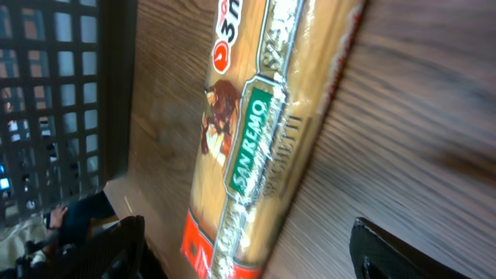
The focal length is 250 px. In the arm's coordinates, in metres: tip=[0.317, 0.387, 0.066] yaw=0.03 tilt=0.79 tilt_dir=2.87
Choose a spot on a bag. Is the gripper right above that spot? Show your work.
Bag: pixel (283, 38)
Going straight down, the gripper lands at: (335, 178)
Error right in the picture ≈ -0.018 m
Error up in the picture ≈ 0.076 m
Picture right, in the arm's axes = (cos(yaw), sin(yaw)) = (cos(0.03), sin(0.03)) = (1.000, 0.030)
Picture up, in the arm's axes = (-sin(yaw), cos(yaw)) = (-0.030, 1.000)
Move = error right · picture right + error up · picture up = -0.018 · (1.000, 0.030) + 0.076 · (-0.030, 1.000) = (-0.020, 0.075) m
New position = tip + move = (0.317, 0.387) + (-0.020, 0.075) = (0.297, 0.462) m
Length of the move = √((-0.020)² + 0.075²) = 0.078 m
Lined up (within 0.02 m)? 0.078 ≥ 0.02, so no
